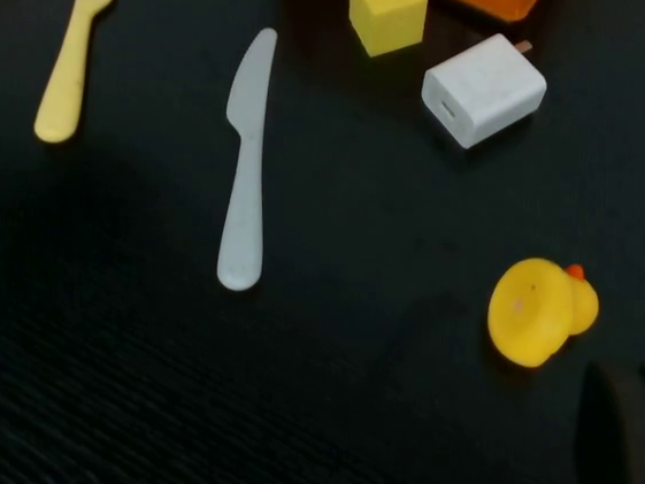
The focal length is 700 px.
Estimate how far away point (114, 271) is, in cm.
36.4
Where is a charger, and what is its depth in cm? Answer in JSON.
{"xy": [486, 87], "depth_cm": 39.7}
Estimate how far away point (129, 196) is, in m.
0.39
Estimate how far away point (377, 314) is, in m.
0.36
